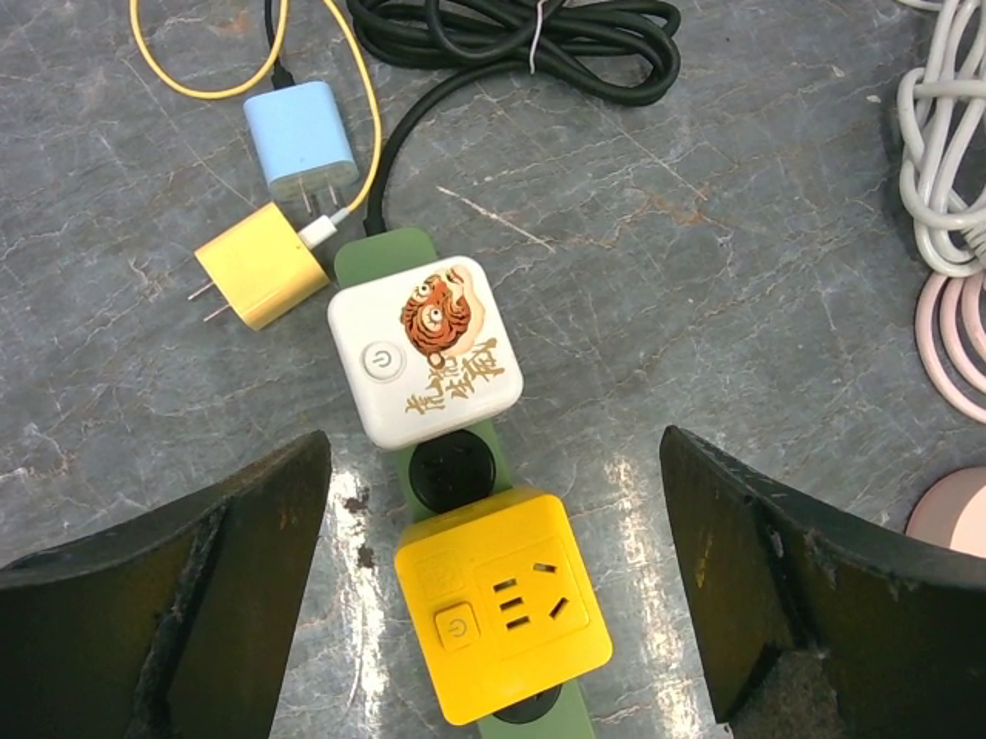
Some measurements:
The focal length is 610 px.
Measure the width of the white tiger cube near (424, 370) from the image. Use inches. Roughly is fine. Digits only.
2
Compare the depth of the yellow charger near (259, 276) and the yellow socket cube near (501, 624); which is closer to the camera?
yellow socket cube
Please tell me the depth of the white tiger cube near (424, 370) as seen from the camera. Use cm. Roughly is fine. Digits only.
20
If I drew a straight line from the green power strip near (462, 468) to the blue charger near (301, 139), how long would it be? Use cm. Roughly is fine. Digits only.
17
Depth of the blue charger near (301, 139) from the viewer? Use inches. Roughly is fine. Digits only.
11
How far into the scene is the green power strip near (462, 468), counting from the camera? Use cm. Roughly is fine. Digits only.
26
